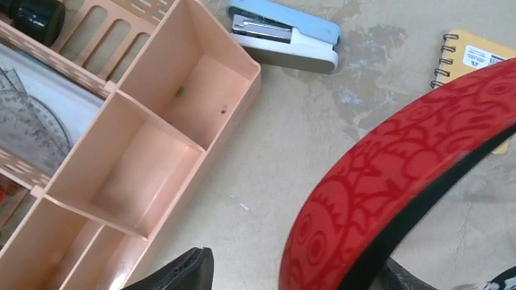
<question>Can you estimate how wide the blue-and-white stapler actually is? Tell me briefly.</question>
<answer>Just about 5.0 centimetres.</answer>
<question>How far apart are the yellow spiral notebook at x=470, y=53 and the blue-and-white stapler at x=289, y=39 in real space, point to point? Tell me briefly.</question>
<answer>I get 17.3 centimetres.</answer>
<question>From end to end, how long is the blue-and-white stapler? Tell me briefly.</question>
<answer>around 9.9 centimetres</answer>
